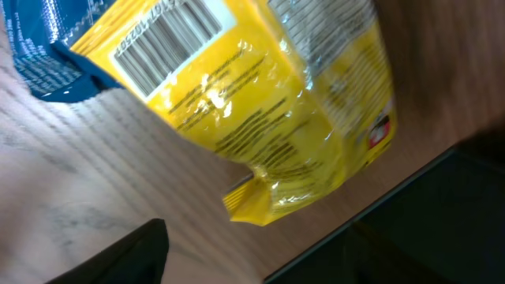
Q1. Scanning the photo from right to left, which object comes up first: the blue packet located at (39,54) or the yellow packet located at (268,102)?
A1. The yellow packet

Q2. Would you agree or disagree with calling it a mistake to say the blue packet located at (39,54) is right of the gripper from the camera's view?
A2. Agree

Q3. A curtain is lowered over the photo from its top edge. Which of the yellow packet located at (268,102) or the blue packet located at (39,54) gets covered first?
A3. The blue packet

